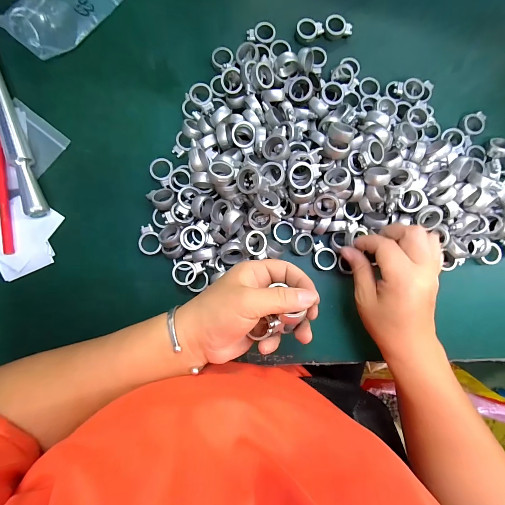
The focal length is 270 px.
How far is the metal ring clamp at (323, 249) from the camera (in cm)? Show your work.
Edge pixels: (320, 240), (320, 270)
Physical span ≈ 3.4 cm
Apparent span = 270 - 240 = 30 px
Distance = focal length * physical span / apparent span = 270 * 3.4 / 30 = 30.6 cm
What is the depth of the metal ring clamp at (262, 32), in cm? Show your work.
Edge pixels: (246, 32), (275, 32)
Physical span ≈ 3.6 cm
Apparent span = 275 - 246 = 29 px
Distance = focal length * physical span / apparent span = 270 * 3.6 / 29 = 33.5 cm
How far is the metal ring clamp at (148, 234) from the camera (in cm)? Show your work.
Edge pixels: (150, 223), (150, 255)
Physical span ≈ 3.5 cm
Apparent span = 255 - 223 = 32 px
Distance = focal length * physical span / apparent span = 270 * 3.5 / 32 = 29.5 cm
